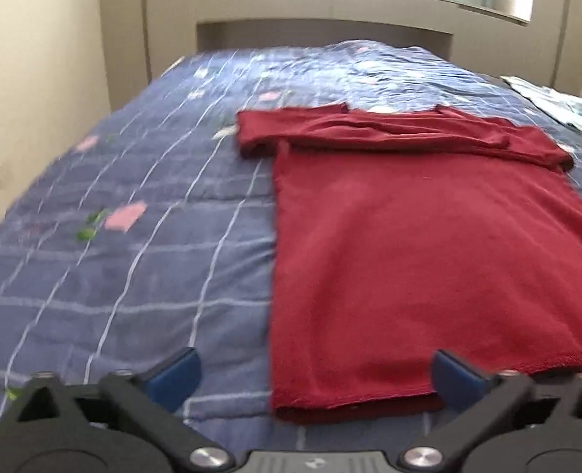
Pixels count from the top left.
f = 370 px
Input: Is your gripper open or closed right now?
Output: My gripper is open.
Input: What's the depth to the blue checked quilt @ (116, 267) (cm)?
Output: 27.9
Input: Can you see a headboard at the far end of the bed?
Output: Yes, there is a headboard at the far end of the bed.
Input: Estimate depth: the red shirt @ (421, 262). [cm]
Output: 26.9
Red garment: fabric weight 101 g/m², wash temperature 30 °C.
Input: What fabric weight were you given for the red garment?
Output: 101 g/m²
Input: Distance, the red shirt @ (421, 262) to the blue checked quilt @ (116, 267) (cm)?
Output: 24.7
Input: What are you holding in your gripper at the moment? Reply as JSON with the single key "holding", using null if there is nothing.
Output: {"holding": null}
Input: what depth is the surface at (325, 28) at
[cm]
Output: 176.5
